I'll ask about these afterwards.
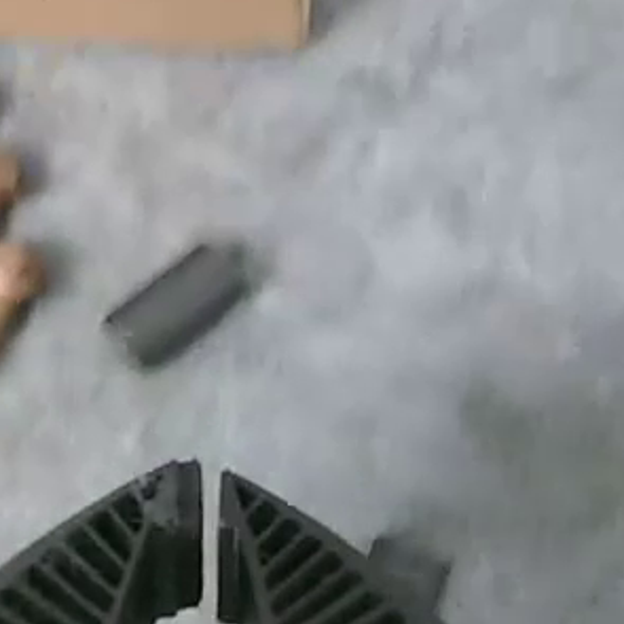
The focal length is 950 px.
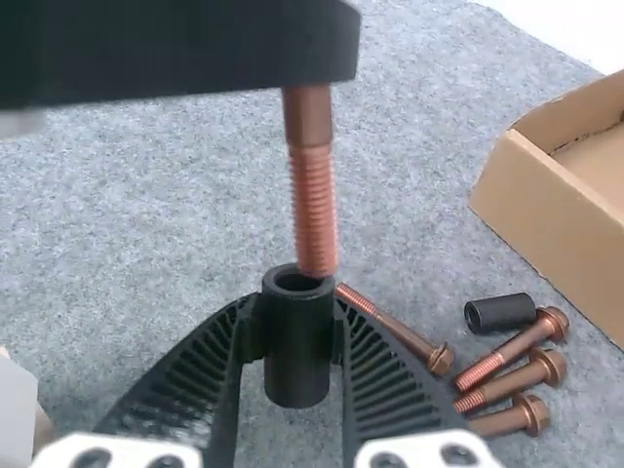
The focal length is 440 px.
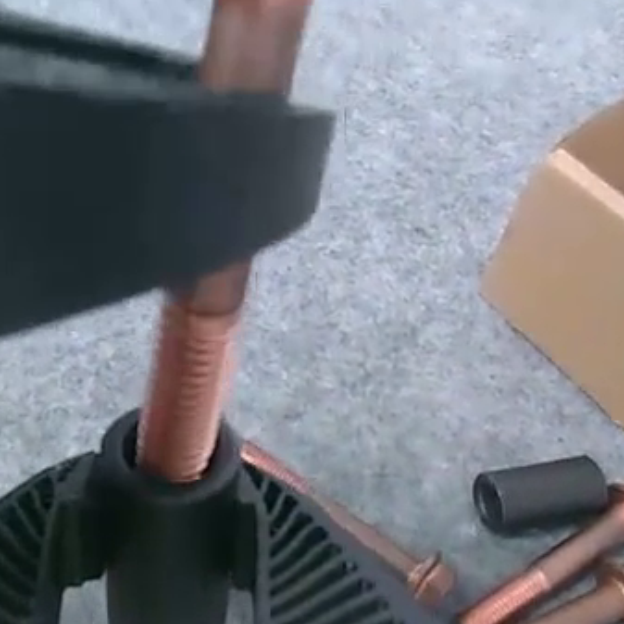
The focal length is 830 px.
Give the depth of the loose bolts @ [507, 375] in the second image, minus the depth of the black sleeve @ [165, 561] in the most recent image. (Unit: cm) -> 10.7
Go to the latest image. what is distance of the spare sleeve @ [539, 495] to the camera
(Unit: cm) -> 24.3
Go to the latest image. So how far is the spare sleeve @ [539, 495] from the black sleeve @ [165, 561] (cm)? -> 16.0
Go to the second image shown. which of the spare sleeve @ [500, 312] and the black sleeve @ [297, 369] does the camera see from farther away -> spare sleeve
